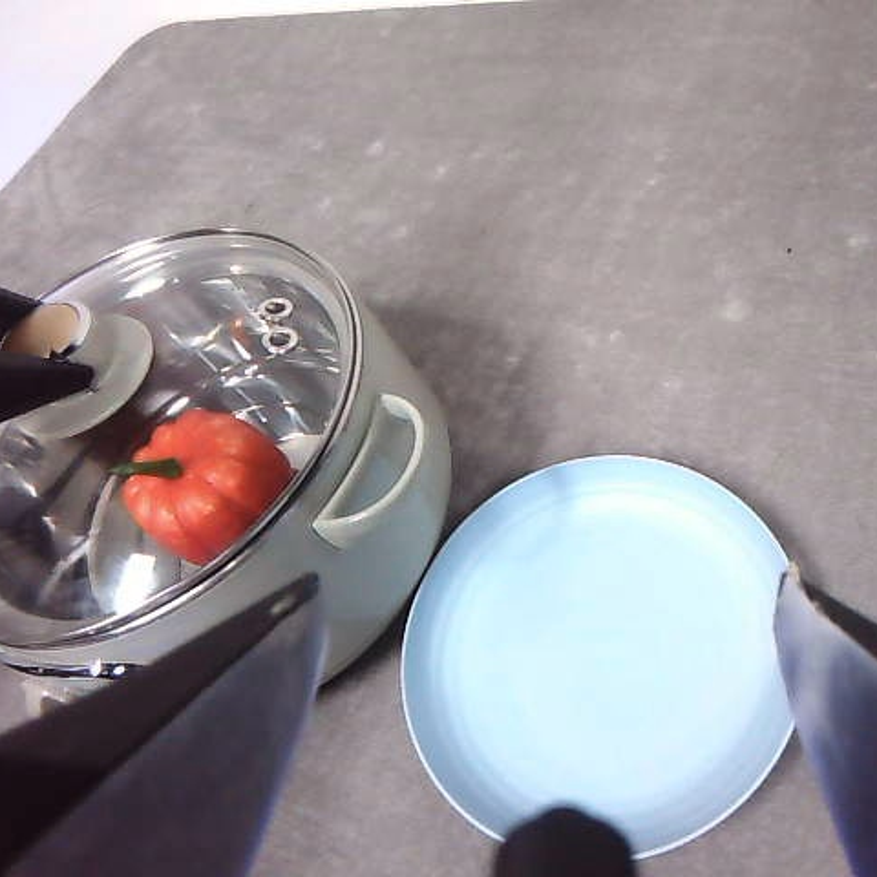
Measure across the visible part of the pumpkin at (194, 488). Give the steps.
Actual span ≈ 7.2 cm
Edge pixels: (152, 536), (250, 425)
Span in pixels = √((250 − 152)² + (536 − 425)²) = 148 px
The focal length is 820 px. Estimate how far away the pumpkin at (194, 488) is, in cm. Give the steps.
Distance from the camera = focal length × actual span / span in pixels = 820 × 7.2 / 148 = 39.9 cm
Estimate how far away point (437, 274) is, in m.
0.600
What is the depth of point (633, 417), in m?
0.489
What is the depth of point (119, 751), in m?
0.077
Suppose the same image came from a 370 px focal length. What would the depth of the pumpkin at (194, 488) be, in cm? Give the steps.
Distance from the camera = focal length × actual span / span in pixels = 370 × 7.2 / 148 = 18.0 cm
